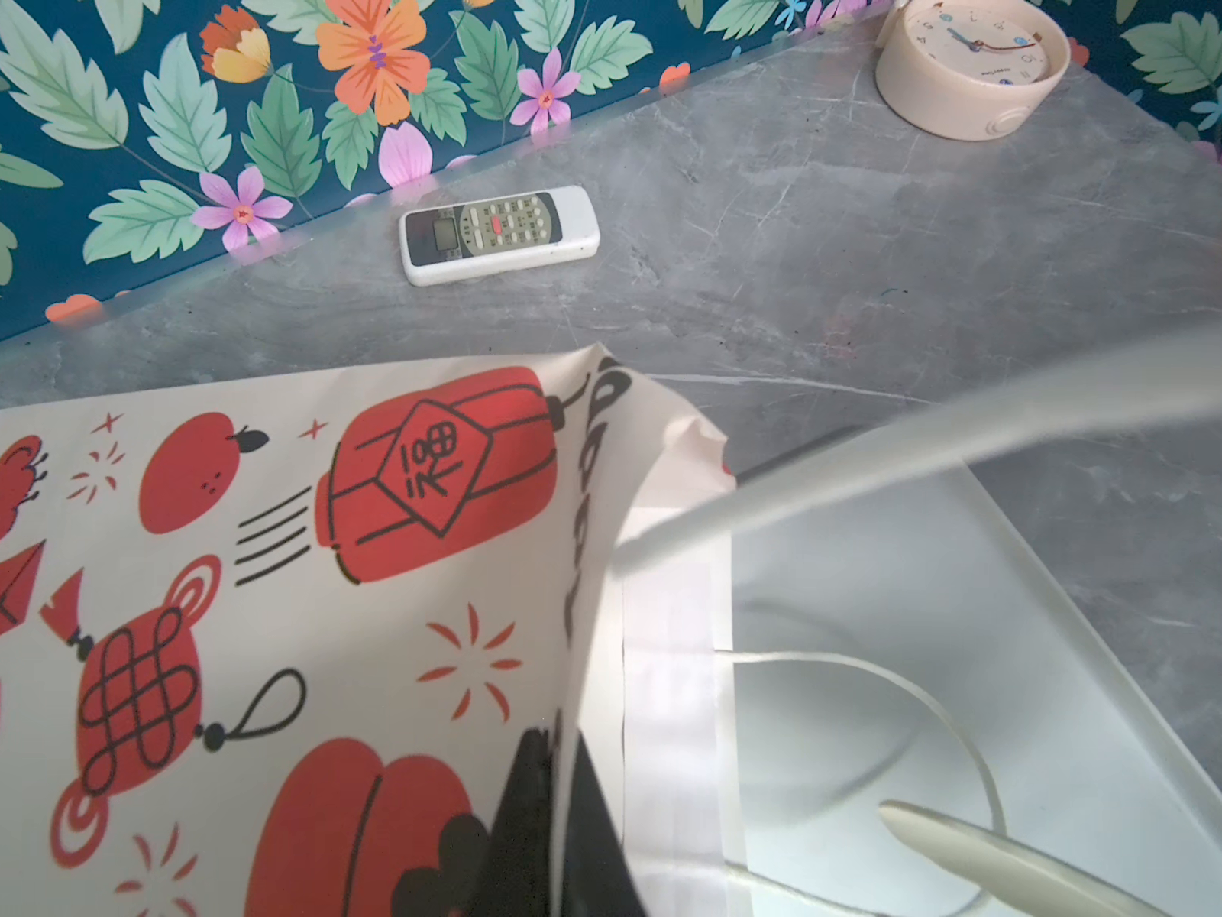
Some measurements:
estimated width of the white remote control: 5.3cm
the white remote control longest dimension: 13.2cm
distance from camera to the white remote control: 34.4cm
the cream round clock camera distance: 39.6cm
